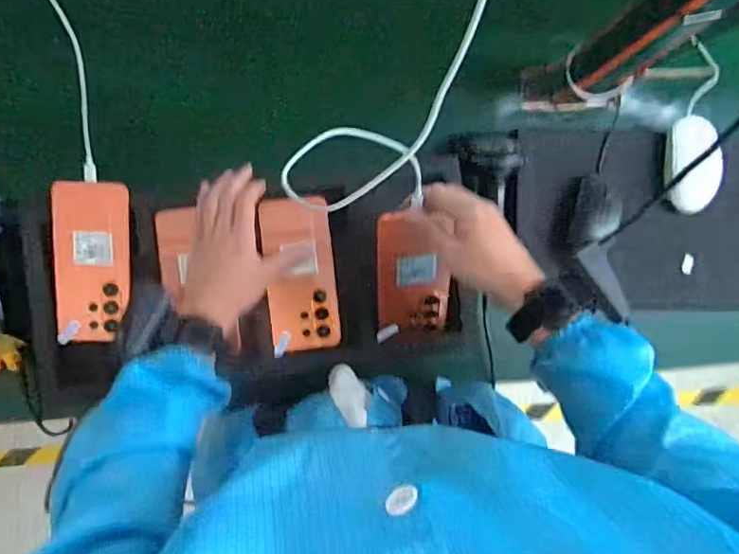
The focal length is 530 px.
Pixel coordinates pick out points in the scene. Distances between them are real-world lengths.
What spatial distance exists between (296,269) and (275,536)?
347 mm

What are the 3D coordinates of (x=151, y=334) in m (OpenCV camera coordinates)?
(-0.196, 0.052, 0.464)

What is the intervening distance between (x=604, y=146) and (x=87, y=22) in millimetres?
591

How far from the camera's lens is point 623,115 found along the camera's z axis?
68.8 cm

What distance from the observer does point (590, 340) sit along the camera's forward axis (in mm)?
431

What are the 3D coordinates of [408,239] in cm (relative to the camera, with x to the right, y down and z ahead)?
(3.6, -3.6, 50.7)

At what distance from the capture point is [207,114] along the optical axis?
0.557 meters

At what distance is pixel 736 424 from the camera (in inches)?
66.54

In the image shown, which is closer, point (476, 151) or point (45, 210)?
point (45, 210)

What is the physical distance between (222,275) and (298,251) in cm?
11.0

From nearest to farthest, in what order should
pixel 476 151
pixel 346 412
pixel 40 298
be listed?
pixel 346 412 → pixel 40 298 → pixel 476 151

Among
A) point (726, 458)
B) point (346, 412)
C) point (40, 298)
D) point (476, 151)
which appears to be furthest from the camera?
point (476, 151)

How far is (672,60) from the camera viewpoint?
76.7 cm

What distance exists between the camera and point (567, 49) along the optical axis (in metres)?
0.633

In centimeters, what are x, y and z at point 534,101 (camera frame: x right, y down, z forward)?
(20.6, -22.0, 68.9)

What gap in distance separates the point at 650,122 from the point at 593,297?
1.221ft

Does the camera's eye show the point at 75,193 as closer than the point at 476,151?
Yes

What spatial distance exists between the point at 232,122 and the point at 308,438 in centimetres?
35.8

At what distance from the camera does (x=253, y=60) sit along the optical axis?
0.537 metres

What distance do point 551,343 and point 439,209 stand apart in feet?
0.486

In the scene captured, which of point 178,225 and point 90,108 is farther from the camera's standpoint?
point 178,225

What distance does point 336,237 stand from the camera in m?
0.606

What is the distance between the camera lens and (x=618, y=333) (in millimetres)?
437
